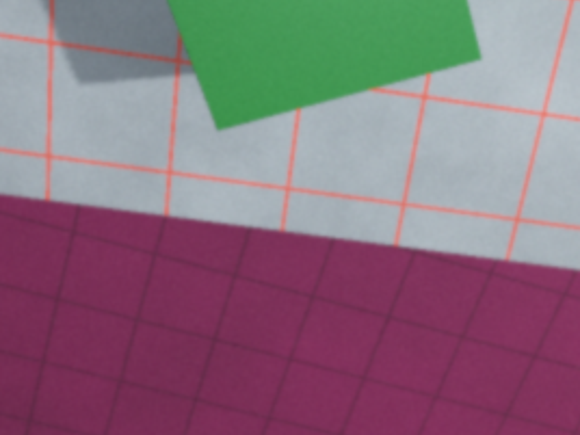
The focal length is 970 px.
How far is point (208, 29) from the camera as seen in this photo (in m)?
0.251

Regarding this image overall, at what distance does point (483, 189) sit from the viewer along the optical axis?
1.057 feet

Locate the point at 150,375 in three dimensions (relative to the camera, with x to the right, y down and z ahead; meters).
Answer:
(-0.051, 0.058, 0.369)

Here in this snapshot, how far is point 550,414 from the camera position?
367 millimetres

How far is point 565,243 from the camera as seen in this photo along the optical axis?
1.083 feet

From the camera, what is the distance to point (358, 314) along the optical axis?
351 mm

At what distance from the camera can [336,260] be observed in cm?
34.1

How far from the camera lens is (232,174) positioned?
0.326 m

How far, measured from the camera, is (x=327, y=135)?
1.039ft

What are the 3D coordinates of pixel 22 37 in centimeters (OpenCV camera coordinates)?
(-8.2, -5.6, 30.8)

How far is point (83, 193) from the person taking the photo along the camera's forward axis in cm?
33.3
